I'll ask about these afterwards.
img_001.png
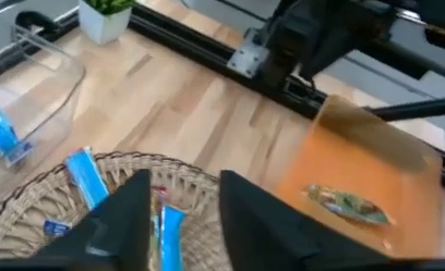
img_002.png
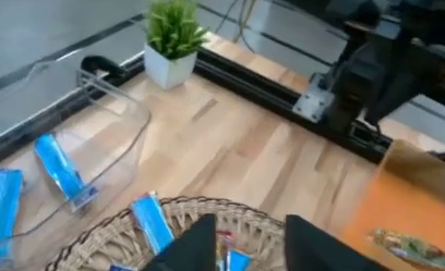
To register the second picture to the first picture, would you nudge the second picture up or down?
up
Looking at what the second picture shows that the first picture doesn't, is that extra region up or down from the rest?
up
